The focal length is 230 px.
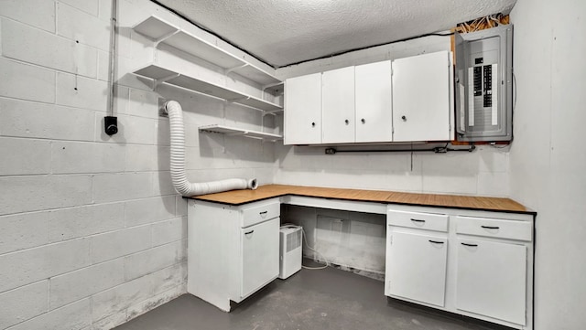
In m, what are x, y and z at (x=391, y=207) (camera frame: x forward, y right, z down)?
(2.08, 0.87, 0.38)

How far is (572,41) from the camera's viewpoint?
1167 millimetres

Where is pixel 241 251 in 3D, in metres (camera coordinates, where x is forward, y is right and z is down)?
(1.93, -0.43, 0.72)

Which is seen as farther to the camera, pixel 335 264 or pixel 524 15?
pixel 335 264

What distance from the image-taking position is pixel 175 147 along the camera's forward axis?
6.40 ft

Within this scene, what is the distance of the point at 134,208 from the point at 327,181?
213cm

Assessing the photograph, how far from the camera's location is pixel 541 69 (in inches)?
60.2

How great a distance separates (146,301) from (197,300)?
0.41m

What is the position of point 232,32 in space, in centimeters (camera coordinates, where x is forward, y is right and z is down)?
(255, -66, -144)

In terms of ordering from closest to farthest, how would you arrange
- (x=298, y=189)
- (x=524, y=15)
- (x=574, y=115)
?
(x=574, y=115) → (x=524, y=15) → (x=298, y=189)

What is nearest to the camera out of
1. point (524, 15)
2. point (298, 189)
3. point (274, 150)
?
point (524, 15)

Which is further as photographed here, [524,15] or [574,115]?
[524,15]

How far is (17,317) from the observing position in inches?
53.2

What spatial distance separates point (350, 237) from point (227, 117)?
209 centimetres

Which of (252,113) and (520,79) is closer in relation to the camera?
(520,79)

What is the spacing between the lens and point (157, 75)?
1.95 metres

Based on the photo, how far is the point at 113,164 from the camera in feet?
5.81

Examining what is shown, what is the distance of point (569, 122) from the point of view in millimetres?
1202

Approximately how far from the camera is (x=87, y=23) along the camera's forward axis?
1.63 meters

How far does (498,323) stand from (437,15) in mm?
2612

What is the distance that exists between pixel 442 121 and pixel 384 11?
114 cm

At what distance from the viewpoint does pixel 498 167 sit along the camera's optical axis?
221 cm

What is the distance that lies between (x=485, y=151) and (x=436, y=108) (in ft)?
2.21
